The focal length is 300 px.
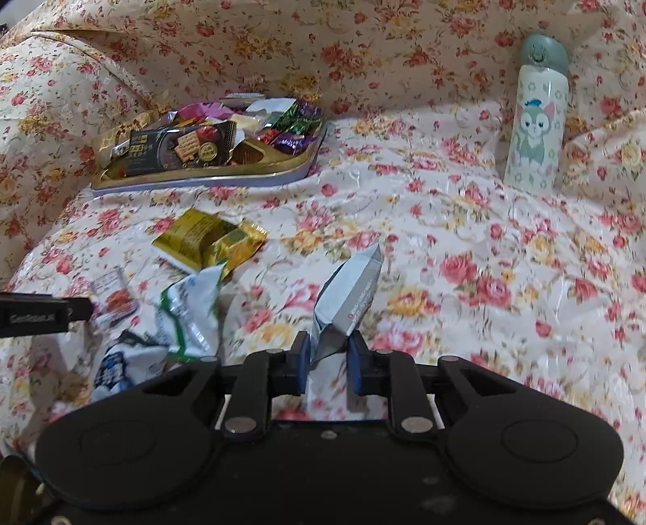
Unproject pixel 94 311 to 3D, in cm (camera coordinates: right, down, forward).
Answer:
(-19.4, 3.9, 19.0)

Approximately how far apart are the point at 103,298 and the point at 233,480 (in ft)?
0.692

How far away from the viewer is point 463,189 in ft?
0.902

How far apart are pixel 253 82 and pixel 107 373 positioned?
1.362 feet

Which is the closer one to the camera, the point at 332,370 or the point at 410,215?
the point at 332,370

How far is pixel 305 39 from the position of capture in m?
0.303

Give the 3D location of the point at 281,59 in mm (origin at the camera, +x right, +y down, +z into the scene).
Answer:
(-66, -277, 334)

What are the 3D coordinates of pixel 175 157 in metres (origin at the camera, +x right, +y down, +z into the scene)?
(-0.165, -0.114, 0.275)

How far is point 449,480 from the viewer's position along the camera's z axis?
0.040 metres

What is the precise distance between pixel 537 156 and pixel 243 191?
0.316 m

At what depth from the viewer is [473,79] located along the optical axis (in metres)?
0.312

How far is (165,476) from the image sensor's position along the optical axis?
37 mm

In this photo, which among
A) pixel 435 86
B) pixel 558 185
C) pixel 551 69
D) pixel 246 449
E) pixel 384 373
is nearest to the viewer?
pixel 246 449

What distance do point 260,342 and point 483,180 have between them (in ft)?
0.858

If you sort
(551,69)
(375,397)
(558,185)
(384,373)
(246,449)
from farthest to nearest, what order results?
(558,185) → (551,69) → (375,397) → (384,373) → (246,449)

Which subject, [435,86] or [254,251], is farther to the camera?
[435,86]

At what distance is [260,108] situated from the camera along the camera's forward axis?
330 mm

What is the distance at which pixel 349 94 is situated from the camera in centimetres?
37.8

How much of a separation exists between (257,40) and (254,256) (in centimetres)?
30.1

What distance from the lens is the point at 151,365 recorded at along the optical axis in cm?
14.5

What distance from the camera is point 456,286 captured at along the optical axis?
19.9 centimetres

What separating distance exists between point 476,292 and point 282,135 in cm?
23.5

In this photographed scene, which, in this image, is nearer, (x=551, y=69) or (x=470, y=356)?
(x=470, y=356)
